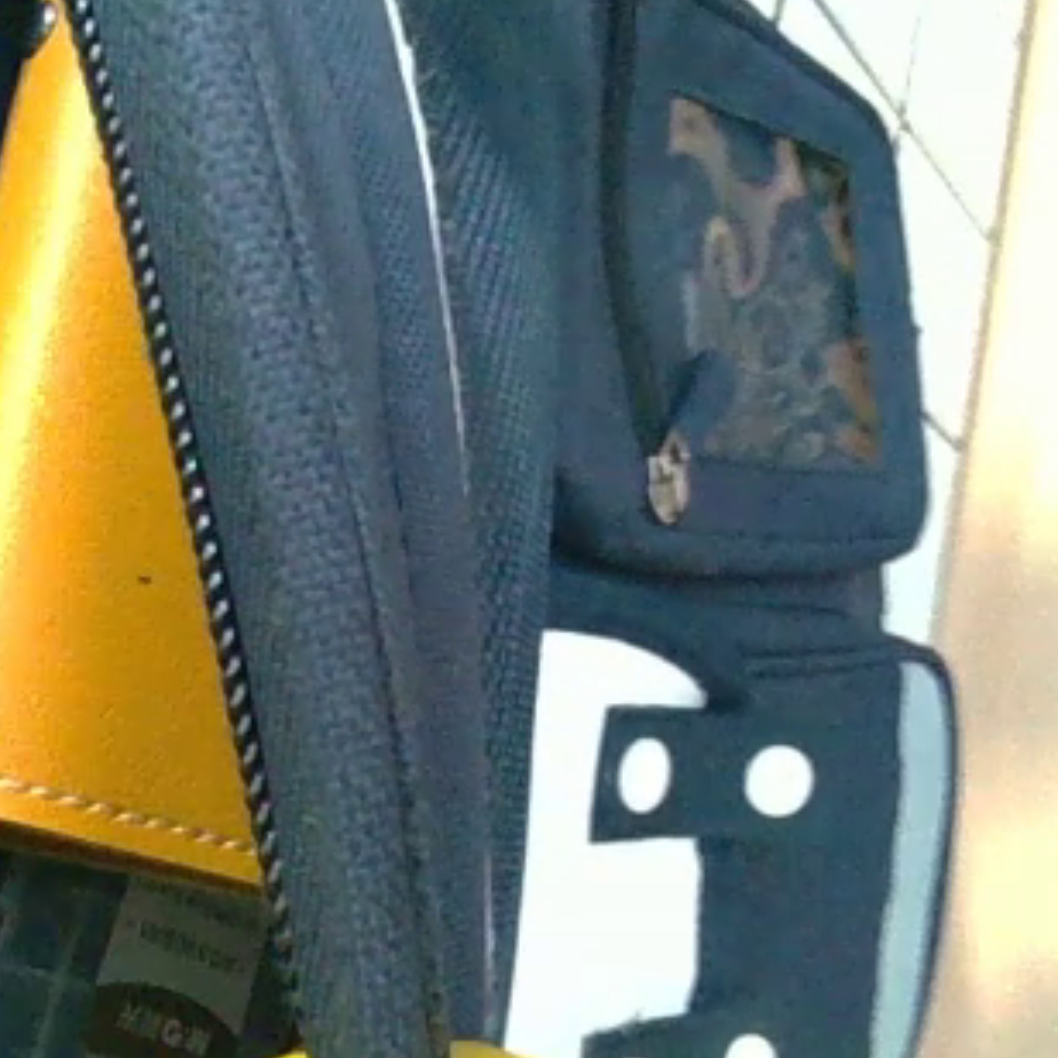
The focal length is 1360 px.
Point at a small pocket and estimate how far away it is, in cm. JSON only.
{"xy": [740, 420], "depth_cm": 29.1}
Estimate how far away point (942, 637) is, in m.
0.589
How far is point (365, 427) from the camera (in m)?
0.077
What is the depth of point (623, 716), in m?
0.246
